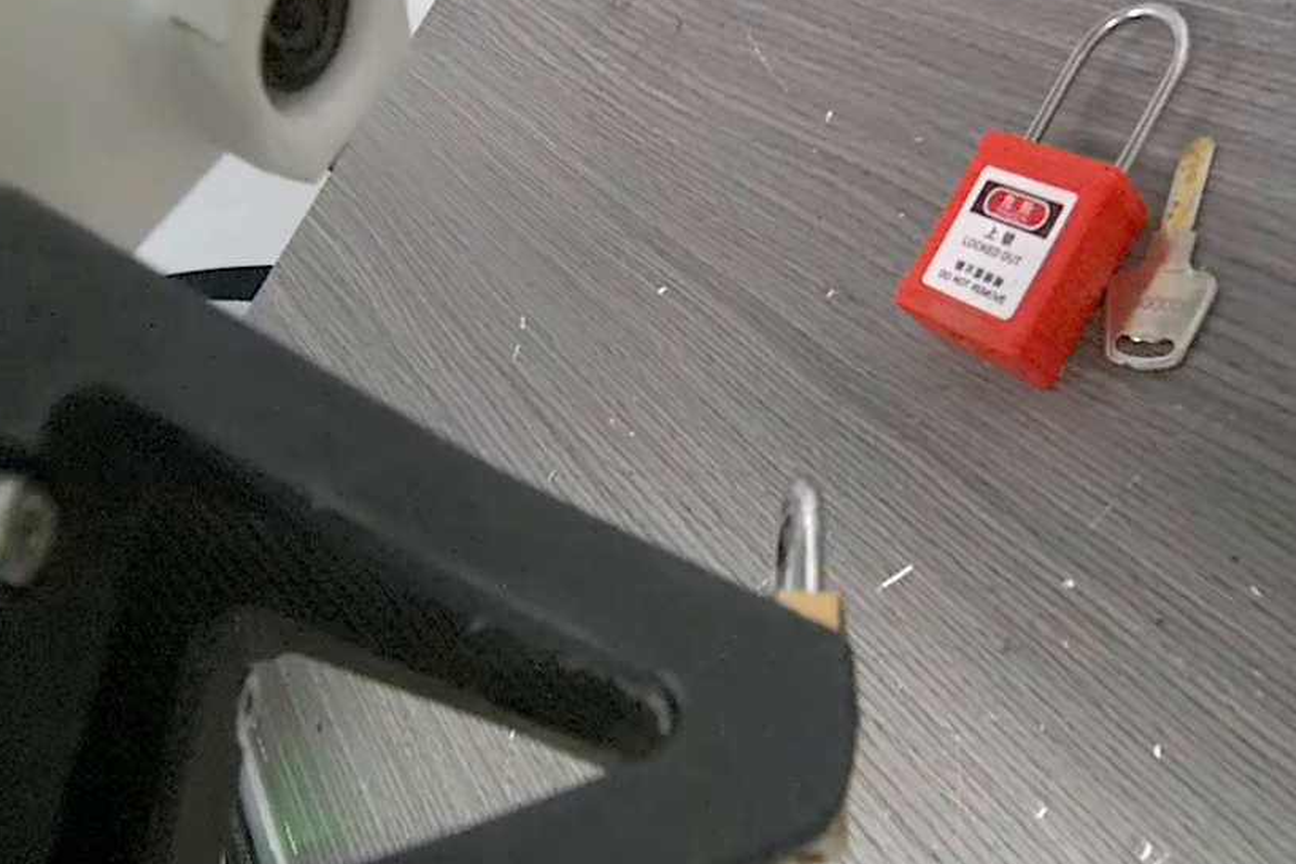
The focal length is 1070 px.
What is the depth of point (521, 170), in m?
0.421
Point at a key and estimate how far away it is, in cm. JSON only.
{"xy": [1161, 297], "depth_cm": 23.3}
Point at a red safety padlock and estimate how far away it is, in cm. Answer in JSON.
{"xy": [1045, 218], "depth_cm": 23.7}
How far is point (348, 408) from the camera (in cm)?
8.4
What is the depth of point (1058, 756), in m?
0.215
